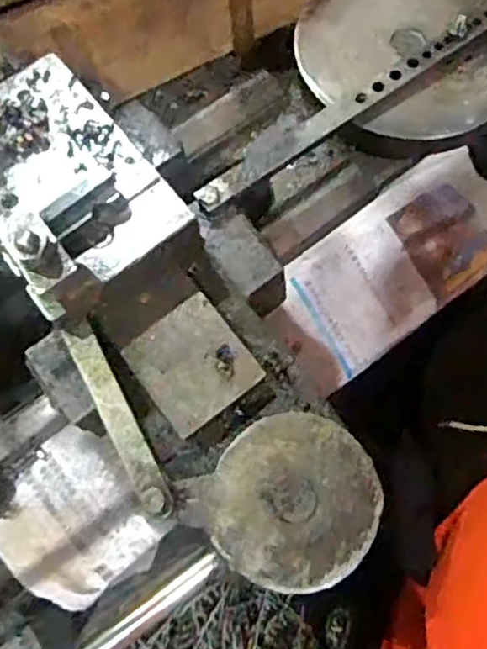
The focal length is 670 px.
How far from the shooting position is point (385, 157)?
54.1 centimetres

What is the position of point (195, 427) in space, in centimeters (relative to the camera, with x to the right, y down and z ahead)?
(-2.9, 6.3, 43.3)

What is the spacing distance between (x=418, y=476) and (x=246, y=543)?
9.05 inches

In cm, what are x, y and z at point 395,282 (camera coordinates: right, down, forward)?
(14.1, -4.0, 60.5)

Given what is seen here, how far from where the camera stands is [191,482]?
0.415 meters

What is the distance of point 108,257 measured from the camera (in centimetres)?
43.5

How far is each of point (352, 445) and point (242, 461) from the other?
6.7 centimetres

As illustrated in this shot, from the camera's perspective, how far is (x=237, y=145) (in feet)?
1.863

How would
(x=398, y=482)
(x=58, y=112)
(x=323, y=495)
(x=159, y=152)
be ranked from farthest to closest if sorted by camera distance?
(x=398, y=482), (x=159, y=152), (x=58, y=112), (x=323, y=495)

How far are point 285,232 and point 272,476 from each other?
188 millimetres

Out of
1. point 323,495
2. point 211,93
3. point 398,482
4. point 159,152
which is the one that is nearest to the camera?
point 323,495

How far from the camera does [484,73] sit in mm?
526

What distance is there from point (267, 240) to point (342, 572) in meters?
0.235

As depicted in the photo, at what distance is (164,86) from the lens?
70.5cm

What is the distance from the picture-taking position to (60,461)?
56.2cm

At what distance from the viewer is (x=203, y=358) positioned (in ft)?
1.471

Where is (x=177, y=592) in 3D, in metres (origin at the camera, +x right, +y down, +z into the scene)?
(-0.036, 0.153, 0.404)

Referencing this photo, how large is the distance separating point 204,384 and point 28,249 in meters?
0.140

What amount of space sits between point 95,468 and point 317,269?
0.829 feet

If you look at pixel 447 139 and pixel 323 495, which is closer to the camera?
pixel 323 495

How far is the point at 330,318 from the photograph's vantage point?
1.968 ft

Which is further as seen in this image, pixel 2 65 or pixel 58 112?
pixel 2 65

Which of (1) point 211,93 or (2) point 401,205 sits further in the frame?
(1) point 211,93
